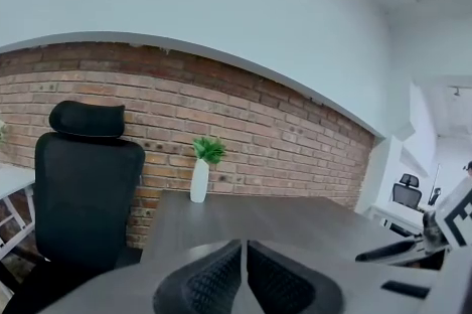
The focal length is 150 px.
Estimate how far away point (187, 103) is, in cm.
68.5
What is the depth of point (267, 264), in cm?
8.2
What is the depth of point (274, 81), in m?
0.81
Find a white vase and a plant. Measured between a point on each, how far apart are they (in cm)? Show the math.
White vase: at (200, 170), depth ≈ 64.6 cm
Plant: at (209, 150), depth ≈ 63.1 cm
Difference in the image plane ≈ 9.6 cm
Depth difference = 64.6 − 63.1 = 1.5 cm
Straight-line distance = √(difference in the image plane² + depth difference²) = √(9.6² + 1.5²) = 9.7 cm
